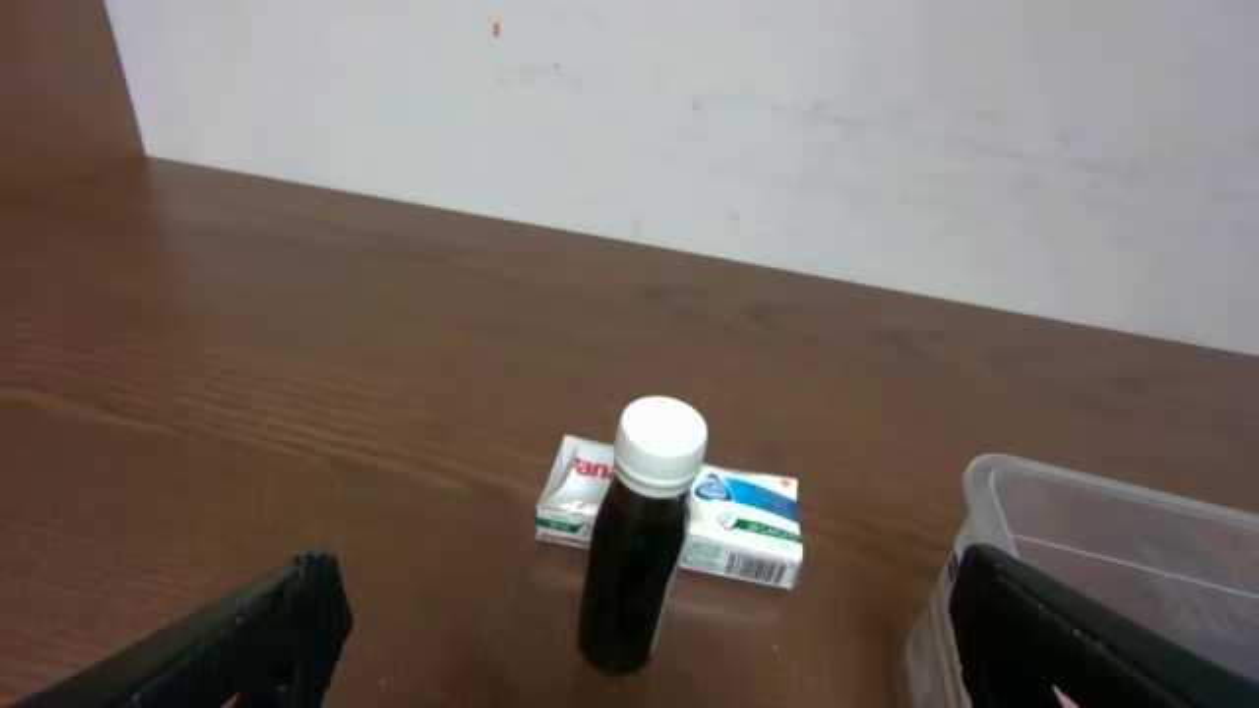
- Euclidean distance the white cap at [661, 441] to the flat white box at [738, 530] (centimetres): 10.0
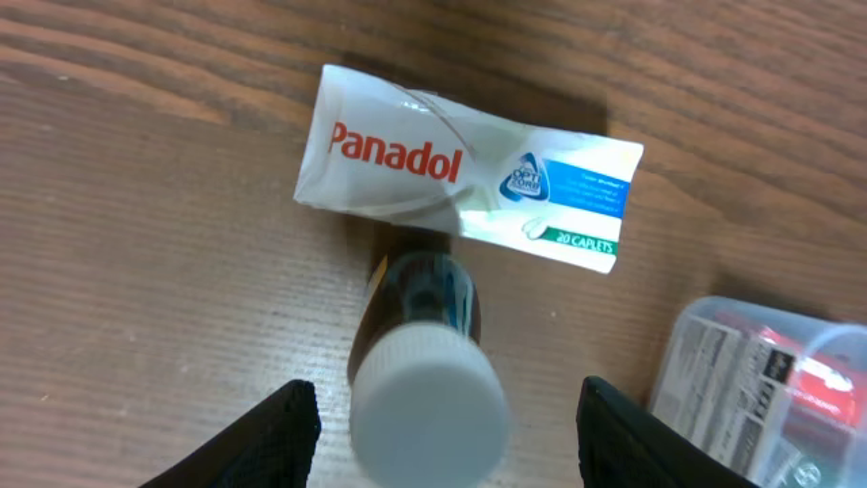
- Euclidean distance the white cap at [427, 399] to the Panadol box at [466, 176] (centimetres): 9.1
